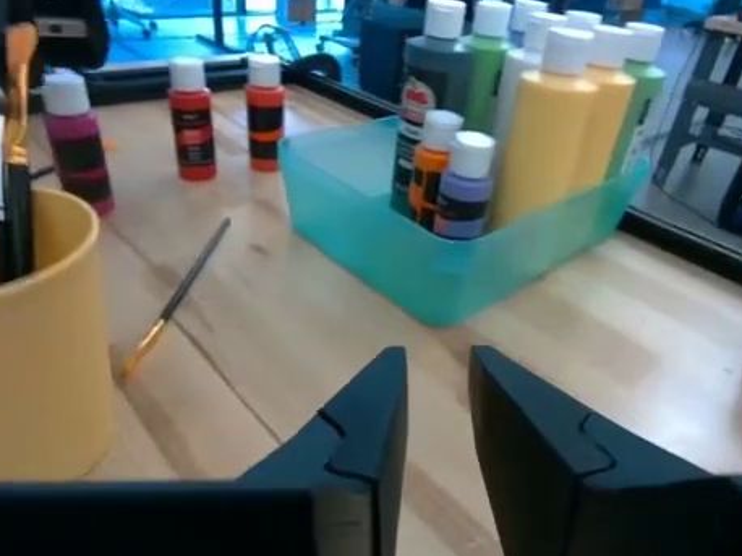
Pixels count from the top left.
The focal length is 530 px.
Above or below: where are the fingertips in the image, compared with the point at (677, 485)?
above

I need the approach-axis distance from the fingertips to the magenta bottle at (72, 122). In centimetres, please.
27.7 centimetres

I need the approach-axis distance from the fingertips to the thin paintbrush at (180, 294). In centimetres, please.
21.1 centimetres

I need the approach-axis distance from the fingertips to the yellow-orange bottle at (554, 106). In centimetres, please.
24.0 centimetres

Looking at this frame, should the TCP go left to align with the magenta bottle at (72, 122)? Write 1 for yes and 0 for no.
1

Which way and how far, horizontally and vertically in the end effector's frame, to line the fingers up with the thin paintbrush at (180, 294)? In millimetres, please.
149 millimetres left and 68 millimetres down

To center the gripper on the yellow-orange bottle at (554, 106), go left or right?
right

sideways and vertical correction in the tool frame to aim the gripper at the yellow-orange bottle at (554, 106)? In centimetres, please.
8.4 centimetres right and 4.3 centimetres up

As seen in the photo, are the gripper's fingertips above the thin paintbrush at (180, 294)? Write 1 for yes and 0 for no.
0

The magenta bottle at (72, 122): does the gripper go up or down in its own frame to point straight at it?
up

